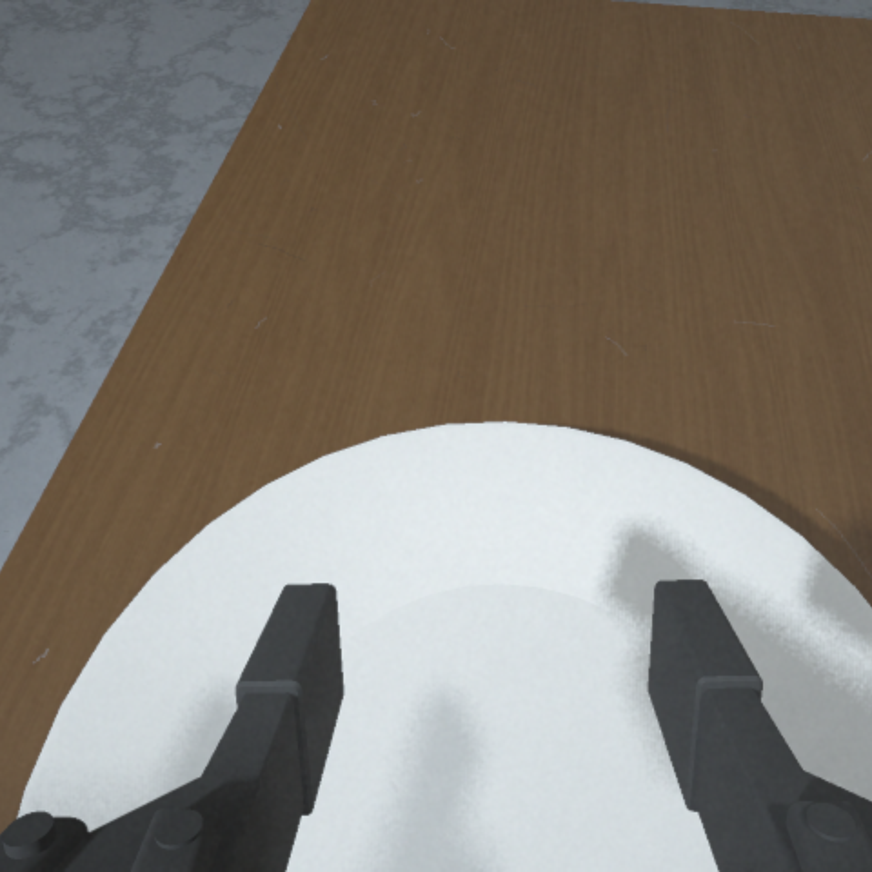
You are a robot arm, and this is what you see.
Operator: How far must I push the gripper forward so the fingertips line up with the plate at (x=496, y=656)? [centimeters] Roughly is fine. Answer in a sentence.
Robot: To be level with the plate at (x=496, y=656), the gripper must still advance 9 centimeters.
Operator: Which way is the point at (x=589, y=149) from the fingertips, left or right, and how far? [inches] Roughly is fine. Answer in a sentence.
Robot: I need to move sideways to line up with the point at (x=589, y=149), and the move is 2 inches right.
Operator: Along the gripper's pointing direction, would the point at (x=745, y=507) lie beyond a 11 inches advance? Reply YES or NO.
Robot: NO.
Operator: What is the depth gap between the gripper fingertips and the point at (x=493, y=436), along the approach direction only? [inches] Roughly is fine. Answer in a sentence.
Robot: In the gripper's forward direction, the gap from the tips to the point at (x=493, y=436) measures 5 inches.
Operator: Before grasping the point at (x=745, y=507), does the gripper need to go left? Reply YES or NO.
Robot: NO.
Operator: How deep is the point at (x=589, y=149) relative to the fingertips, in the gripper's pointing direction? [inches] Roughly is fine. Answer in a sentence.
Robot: Depth-wise, along the approach, the point at (x=589, y=149) lies in front of the fingers by 13 inches.
